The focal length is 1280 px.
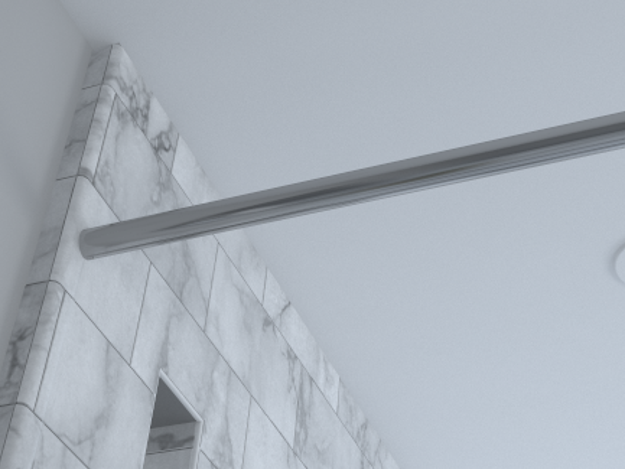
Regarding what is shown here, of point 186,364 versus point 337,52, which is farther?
point 186,364

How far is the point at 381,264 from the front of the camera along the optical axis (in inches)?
237

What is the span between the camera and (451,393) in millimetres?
5868

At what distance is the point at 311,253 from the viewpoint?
20.1 ft

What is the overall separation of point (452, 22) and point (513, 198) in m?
4.29

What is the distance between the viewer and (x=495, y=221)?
5870mm

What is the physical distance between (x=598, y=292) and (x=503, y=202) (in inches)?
23.3

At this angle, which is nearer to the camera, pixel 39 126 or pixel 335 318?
pixel 39 126

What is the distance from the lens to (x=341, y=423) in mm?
5877

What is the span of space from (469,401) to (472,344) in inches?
10.2

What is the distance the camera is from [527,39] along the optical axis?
1646 mm

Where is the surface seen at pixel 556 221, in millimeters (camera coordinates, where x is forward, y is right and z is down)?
(5771, 1097, -60)

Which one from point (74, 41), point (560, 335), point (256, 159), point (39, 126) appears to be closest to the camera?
point (39, 126)

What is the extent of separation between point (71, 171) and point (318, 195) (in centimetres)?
34

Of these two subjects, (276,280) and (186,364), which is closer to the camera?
(186,364)

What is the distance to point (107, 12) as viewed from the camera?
1.66m

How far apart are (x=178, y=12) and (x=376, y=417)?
449cm

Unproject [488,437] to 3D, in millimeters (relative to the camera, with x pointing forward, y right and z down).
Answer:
(5814, 791, 911)

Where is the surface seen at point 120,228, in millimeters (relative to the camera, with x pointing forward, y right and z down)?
(1486, -223, -7)

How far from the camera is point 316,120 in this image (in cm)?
179

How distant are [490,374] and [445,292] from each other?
1.38ft

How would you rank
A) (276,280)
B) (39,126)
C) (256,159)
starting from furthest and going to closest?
1. (276,280)
2. (256,159)
3. (39,126)

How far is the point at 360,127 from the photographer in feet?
5.88
